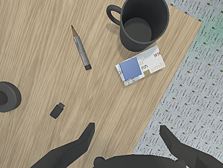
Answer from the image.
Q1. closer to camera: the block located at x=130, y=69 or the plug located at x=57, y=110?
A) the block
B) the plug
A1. A

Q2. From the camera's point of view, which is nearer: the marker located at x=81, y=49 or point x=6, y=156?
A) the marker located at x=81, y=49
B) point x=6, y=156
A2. A

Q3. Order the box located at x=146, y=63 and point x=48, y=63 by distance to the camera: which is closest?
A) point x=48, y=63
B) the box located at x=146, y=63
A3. B

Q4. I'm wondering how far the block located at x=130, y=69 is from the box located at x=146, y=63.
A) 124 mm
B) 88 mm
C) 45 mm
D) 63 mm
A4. D

